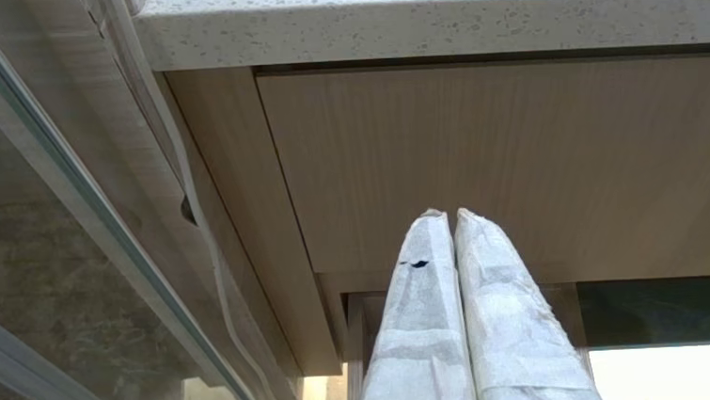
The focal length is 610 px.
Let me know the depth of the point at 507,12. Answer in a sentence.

The point at 507,12 sits 34.5 cm from the camera.

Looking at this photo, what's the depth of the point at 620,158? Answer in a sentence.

The point at 620,158 sits 47.8 cm from the camera.

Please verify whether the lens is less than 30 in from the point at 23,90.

Yes.

